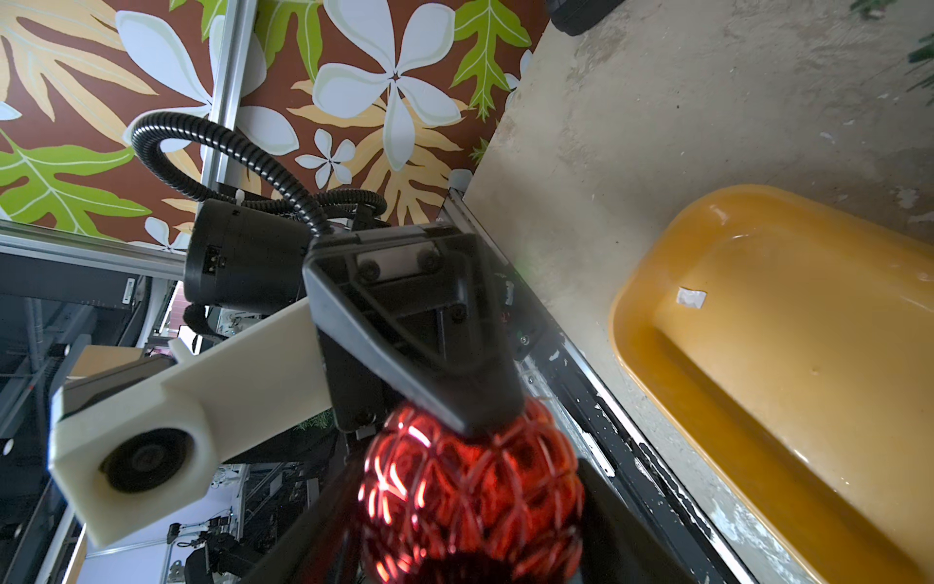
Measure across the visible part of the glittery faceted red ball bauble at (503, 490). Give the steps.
Actual size ≈ 5.2 cm
Edges: (358, 490), (583, 490)
Apparent size = 583 - 358 = 225 px
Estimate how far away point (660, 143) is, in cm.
36.2
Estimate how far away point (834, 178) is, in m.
0.249
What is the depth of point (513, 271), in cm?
51.9
